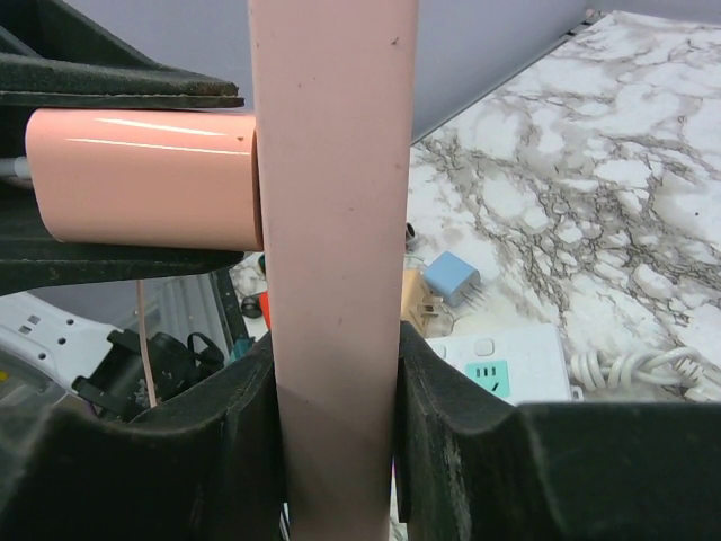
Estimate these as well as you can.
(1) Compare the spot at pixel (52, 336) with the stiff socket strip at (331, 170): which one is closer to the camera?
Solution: The stiff socket strip at (331, 170) is nearer the lens.
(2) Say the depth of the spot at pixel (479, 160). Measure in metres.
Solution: Estimated at 0.578 m.
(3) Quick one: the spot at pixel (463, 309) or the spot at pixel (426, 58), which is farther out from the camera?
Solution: The spot at pixel (426, 58) is farther.
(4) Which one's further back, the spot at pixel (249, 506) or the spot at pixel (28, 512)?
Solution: I think the spot at pixel (249, 506).
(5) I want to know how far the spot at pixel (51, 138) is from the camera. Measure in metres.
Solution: 0.078 m, roughly.
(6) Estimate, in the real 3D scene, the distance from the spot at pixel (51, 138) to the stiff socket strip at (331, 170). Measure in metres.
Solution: I get 0.050 m.
